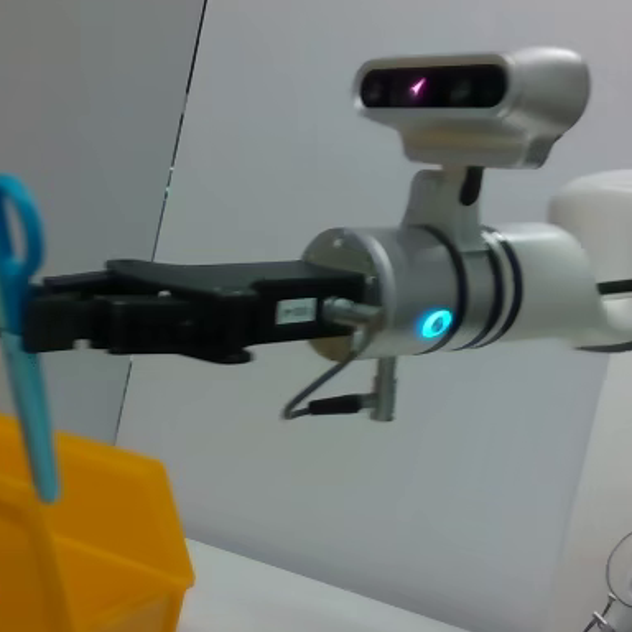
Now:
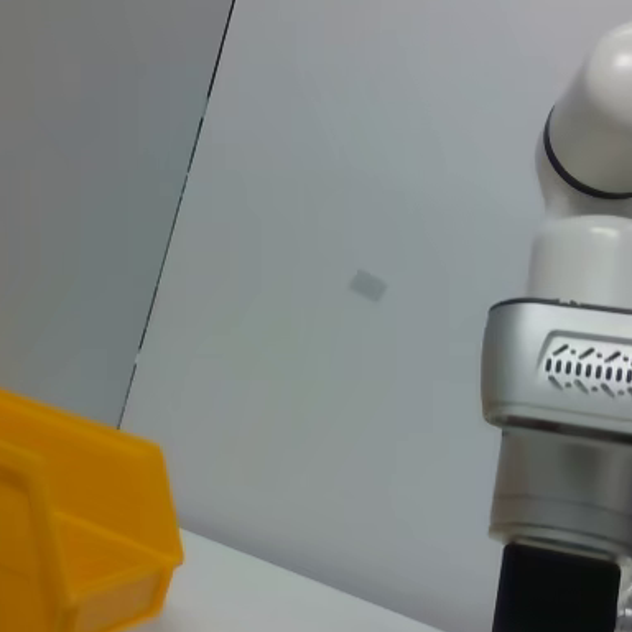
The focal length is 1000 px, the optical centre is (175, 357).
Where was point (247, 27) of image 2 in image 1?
[225, 14]
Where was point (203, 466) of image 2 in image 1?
[207, 472]
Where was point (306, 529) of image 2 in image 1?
[318, 531]
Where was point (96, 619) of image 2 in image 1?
out of view
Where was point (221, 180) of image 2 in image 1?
[207, 175]
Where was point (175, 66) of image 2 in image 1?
[153, 60]
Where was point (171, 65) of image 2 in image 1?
[149, 58]
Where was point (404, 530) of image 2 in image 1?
[419, 527]
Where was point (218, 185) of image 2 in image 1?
[204, 180]
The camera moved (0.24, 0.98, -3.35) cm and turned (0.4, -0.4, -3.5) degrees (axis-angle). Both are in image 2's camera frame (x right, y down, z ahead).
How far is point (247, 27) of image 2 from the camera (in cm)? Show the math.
Same point in image 1: (225, 14)
Lens distortion: small
Without the rotation = (225, 14) rotated by (-0.4, 0.4, 3.5) degrees = (252, 26)
Parallax in x = 252 - 247 = 5 px, too small to triangulate
Depth by eye ≈ 94.5 cm
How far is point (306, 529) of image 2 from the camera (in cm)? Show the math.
Same point in image 1: (318, 531)
Lens distortion: small
Without the rotation = (318, 531) rotated by (-0.4, 0.4, 3.5) degrees = (314, 547)
Parallax in y = 547 - 529 = 18 px
Pixels from centre = 547 - 357 = 190 px
Depth = (focal length × move down - pixels from centre × move ahead) / parallax = (1000 × 0.98 - 190 × (-3.35)) / 18 = (980 - (-636.5)) / 18 = 1616.5 / 18 = 89.8 cm
